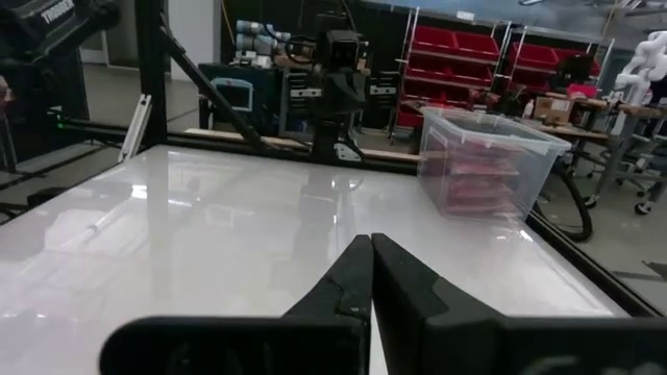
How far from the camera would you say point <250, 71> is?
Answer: 252 centimeters.
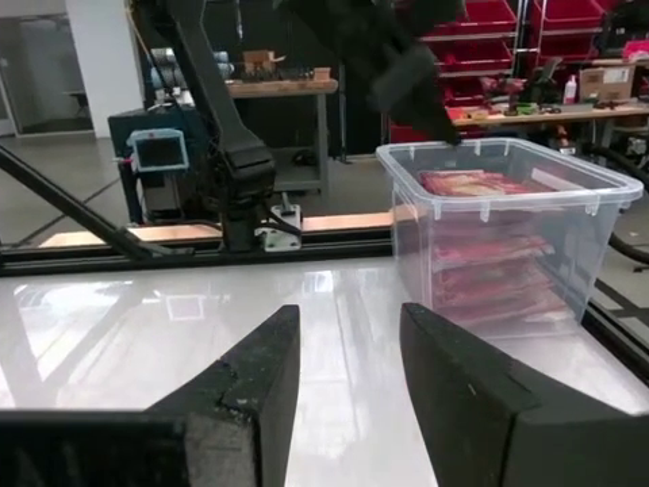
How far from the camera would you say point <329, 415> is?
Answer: 33 centimeters.
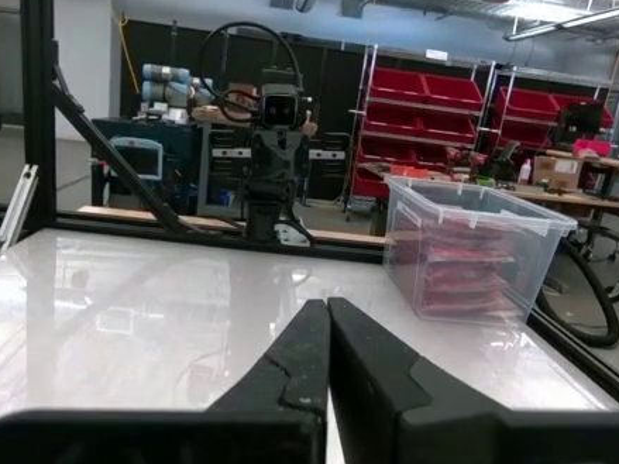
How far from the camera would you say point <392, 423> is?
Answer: 6 centimeters.
